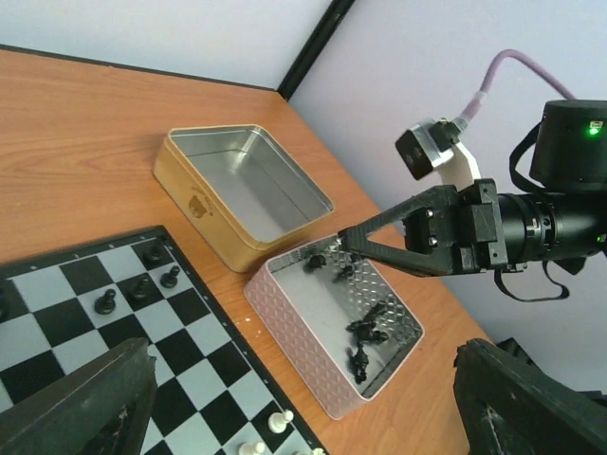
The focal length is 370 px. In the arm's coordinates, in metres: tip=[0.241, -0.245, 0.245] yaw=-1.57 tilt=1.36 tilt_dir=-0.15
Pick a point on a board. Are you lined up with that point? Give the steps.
Board: pixel (218, 395)
Spot straight below the gripper: below the picture
Gap right in the picture ≈ 0.056 m
Gap up in the picture ≈ 0.095 m
Picture right, in the arm's axes = (cos(yaw), sin(yaw)) = (cos(-1.57), sin(-1.57)) = (0.001, -1.000)
Picture up, in the arm's axes = (-sin(yaw), cos(yaw)) = (1.000, 0.001)
Move = gap right × picture right + gap up × picture up = 0.056 × (0.001, -1.000) + 0.095 × (1.000, 0.001) = (0.095, -0.056) m
New position = tip + move = (0.241, -0.245) + (0.095, -0.056) = (0.336, -0.301) m
Length of the move = √(0.095² + (-0.056)²) = 0.110 m
Lined up (within 0.02 m)? 0.110 ≥ 0.02, so no
